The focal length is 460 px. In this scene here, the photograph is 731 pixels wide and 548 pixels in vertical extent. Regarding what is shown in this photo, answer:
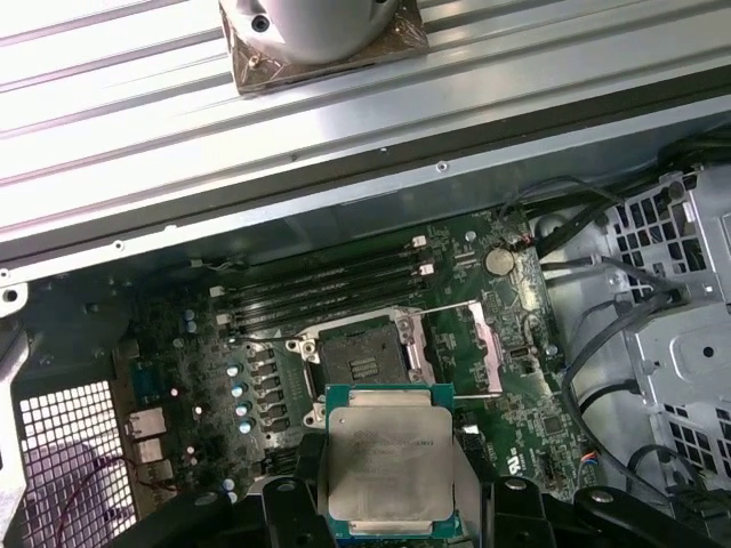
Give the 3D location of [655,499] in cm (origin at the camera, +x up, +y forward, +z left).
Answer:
(-15.3, 31.0, -20.2)

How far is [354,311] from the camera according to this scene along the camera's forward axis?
0.330 m

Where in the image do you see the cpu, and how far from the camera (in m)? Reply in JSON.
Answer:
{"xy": [385, 458], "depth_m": 0.156}

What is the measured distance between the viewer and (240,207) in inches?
7.42

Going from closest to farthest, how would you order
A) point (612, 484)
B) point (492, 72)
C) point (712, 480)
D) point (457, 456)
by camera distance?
point (457, 456), point (712, 480), point (612, 484), point (492, 72)

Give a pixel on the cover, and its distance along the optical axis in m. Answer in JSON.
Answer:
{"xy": [490, 344], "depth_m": 0.326}

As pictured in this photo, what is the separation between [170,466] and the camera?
0.311m

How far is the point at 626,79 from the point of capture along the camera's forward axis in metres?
0.345

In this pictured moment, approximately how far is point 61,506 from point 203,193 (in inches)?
7.15

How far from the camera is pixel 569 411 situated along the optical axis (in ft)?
1.041

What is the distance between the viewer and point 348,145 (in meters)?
0.355

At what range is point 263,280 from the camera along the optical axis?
0.334 meters

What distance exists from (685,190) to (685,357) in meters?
0.095

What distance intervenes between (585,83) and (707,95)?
0.181 m

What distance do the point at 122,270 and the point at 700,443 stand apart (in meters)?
0.381

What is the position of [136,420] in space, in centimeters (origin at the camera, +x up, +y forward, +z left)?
(-9.4, 30.0, 15.1)

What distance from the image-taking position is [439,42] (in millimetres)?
366

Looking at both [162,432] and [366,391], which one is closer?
[366,391]

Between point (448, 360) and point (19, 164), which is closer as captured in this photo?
point (448, 360)
